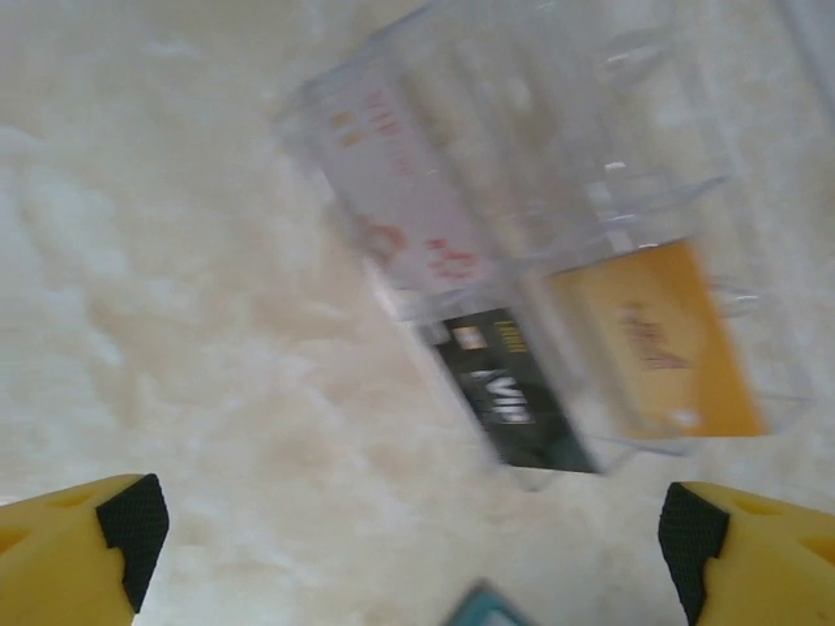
Query: If something were placed exactly halfway between the orange-gold card at (x=647, y=309) and the black card at (x=491, y=364), would it appear to the left of the orange-gold card at (x=647, y=309)?
Result: Yes.
Query: Looking from the camera, where would a wedge on the black card at (x=491, y=364) stop it from drifting sideways into the orange-gold card at (x=647, y=309), left or right?
Result: Right.
